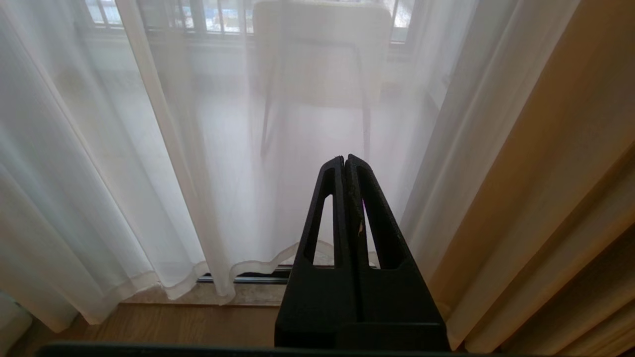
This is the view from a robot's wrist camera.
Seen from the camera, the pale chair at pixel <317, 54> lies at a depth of 60 cm.
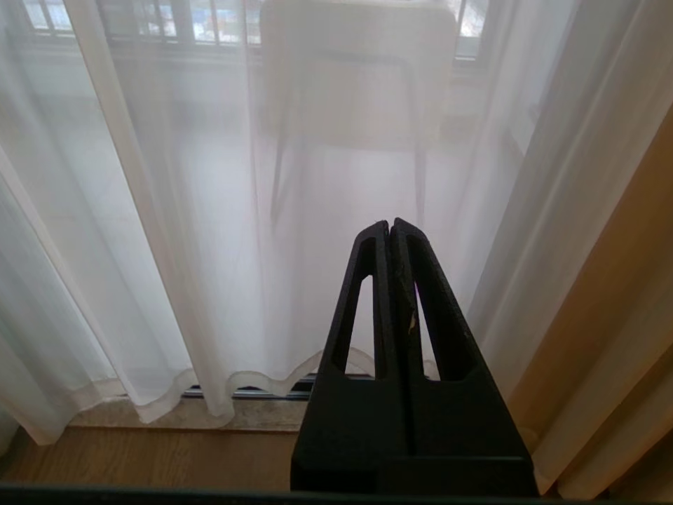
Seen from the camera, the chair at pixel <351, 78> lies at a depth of 60 cm.
